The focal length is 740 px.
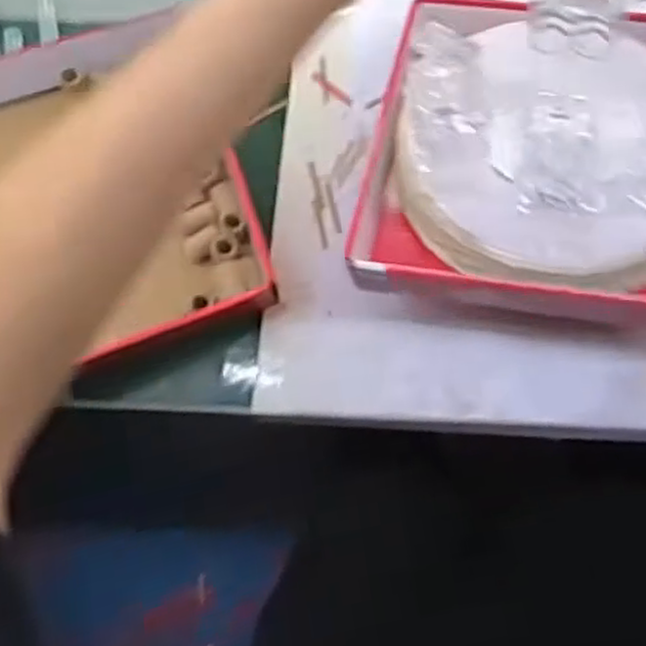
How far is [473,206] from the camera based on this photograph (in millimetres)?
434

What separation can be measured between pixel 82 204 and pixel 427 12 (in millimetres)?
353

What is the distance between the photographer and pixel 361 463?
0.818 meters

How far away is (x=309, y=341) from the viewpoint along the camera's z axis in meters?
0.530

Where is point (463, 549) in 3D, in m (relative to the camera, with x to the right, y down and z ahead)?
(0.149, 0.224, 0.780)

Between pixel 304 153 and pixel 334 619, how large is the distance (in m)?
0.494

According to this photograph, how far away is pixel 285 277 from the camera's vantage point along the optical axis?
21.14 inches

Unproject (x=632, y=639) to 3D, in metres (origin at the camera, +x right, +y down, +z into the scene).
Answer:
(0.286, 0.284, 0.685)

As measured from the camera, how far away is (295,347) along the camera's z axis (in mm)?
532

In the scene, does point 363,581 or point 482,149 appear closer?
point 482,149

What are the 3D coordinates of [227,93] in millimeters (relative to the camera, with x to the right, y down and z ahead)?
(-34, -86, 275)

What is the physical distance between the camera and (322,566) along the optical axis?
0.823 m

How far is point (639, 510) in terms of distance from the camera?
26.38 inches

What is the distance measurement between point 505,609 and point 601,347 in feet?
1.218

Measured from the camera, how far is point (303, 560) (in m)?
0.823

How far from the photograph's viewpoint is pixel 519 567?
0.753 meters

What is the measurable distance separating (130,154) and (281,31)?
70 millimetres

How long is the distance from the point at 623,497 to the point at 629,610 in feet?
0.330

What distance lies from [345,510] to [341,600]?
0.085 meters
